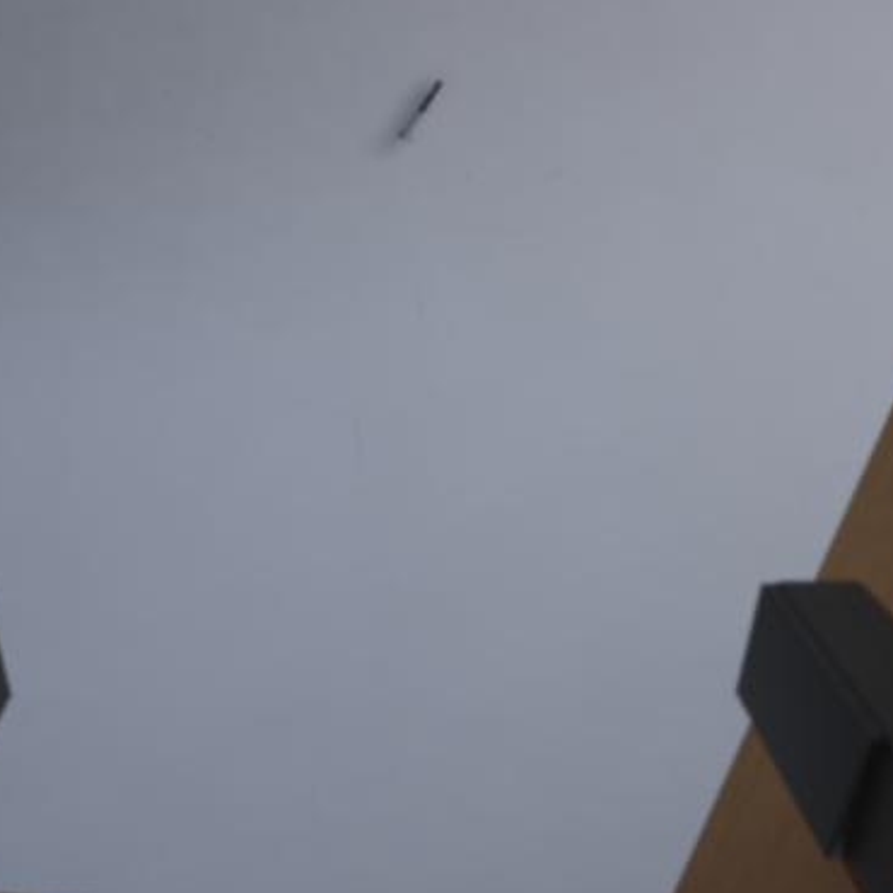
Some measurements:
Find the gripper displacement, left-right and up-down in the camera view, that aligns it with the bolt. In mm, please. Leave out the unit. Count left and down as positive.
[-18, -19]
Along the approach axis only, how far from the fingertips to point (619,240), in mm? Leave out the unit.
252
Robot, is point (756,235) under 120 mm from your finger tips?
no
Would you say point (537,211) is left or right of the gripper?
right
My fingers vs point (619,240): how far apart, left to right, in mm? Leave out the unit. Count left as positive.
-97
